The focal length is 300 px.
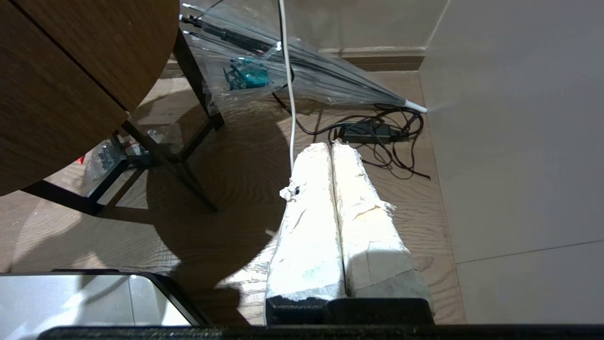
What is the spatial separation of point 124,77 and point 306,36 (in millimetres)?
530

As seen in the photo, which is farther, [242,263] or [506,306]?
[242,263]

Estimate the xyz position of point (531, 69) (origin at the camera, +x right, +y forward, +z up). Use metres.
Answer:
(0.316, 0.412, 0.141)

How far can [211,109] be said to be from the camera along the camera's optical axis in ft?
2.26

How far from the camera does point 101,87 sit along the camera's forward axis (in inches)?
9.90

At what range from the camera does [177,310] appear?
1.273 feet

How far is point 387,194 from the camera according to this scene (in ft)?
2.36

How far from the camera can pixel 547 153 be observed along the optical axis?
0.39 meters

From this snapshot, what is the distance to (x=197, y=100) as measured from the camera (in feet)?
2.61

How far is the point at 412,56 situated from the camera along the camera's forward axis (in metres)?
0.79

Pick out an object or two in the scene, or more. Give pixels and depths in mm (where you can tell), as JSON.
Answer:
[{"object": "wooden floor", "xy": [212, 189]}, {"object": "black power adapter", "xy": [368, 133], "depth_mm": 751}]

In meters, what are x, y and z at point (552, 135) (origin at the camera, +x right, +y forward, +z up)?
(0.318, 0.379, 0.047)

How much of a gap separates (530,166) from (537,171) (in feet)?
0.04

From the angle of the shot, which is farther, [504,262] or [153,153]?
[504,262]

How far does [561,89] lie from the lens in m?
0.36

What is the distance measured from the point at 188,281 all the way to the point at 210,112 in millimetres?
380

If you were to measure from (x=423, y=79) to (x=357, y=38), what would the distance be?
0.691 ft

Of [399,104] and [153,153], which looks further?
[399,104]
